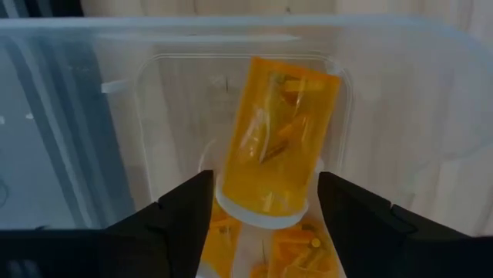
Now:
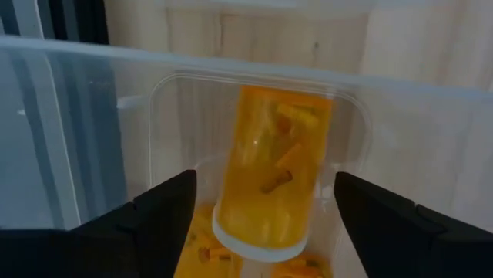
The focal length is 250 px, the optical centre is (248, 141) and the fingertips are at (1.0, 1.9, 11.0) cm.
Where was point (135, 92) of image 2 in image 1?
[119, 76]
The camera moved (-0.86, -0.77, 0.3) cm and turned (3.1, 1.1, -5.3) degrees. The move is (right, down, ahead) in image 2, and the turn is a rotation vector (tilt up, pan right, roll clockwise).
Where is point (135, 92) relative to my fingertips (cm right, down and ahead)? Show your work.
Match in image 1: (119, 76)
Lens distortion: small
With the camera's turn undone = (119, 76) rotated by (-3.1, -1.1, 5.3) degrees = (121, 78)
Shift in x = 121 − 135 = -14 px
Pixels from centre = 121 − 248 = -127 px
Depth = (focal length × move right − pixels from centre × move ahead) / shift = (250 × (-0.86) − (-127) × 0.3) / (-14) = (-215 − (-38.1)) / (-14) = -176.9 / (-14) = 12.6 cm
Right of the camera = (x − centre x) × depth / focal length = (135 − 248) × 12.6 / 250 = -5.7 cm
Down from the camera = (y − centre y) × depth / focal length = (92 − 141) × 12.6 / 250 = -2.5 cm
From the fingertips = (right, down, depth) − fingertips = (-5.7, -2.5, 12.6) − (1.0, 1.9, 11.0) = (-6.7, -4.4, 1.6) cm
Would the fingertips close on that exact spot? no
